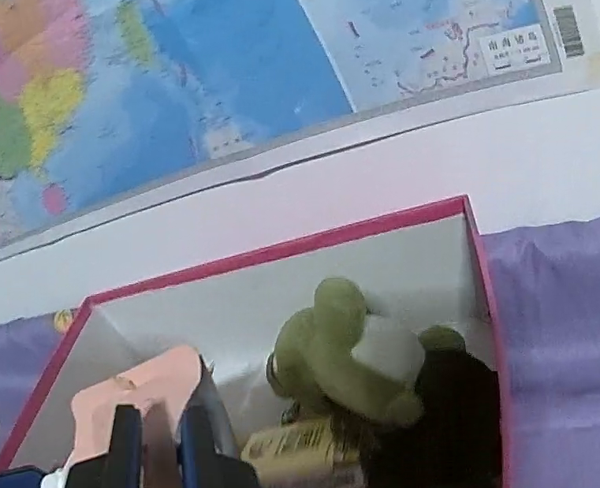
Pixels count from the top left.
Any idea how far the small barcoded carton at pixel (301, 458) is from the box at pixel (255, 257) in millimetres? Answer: I'd say 123 mm.
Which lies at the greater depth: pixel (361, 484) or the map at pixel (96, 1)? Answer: It's the map at pixel (96, 1).
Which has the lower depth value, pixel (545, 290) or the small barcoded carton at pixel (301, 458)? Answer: Should be the small barcoded carton at pixel (301, 458).
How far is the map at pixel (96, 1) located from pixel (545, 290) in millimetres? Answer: It comes to 328 mm.
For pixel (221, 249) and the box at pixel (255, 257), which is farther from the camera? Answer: The more distant is pixel (221, 249).
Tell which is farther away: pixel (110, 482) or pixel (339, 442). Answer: Pixel (339, 442) is further.
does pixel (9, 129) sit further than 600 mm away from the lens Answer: No
